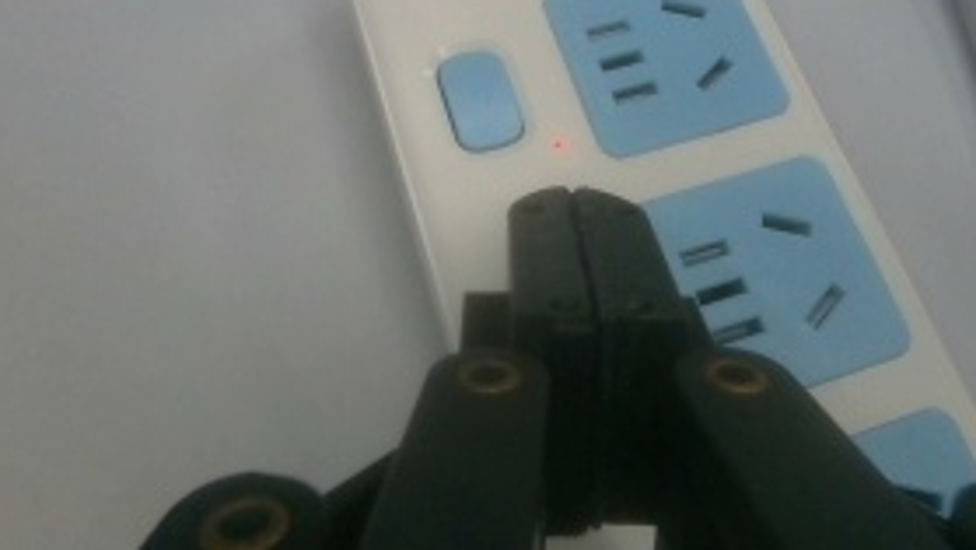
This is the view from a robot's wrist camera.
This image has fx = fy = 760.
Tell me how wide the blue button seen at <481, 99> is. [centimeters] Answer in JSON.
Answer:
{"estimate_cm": 1.1}
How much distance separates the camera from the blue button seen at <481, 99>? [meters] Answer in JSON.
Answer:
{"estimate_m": 0.126}
